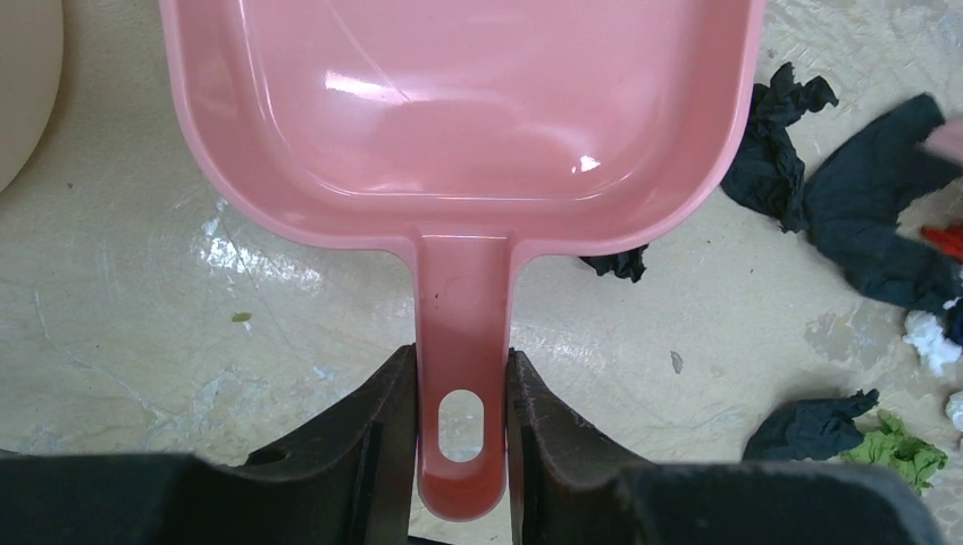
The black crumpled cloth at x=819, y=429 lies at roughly 268 millimeters from the camera.
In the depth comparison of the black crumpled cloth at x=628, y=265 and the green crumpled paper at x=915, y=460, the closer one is the black crumpled cloth.
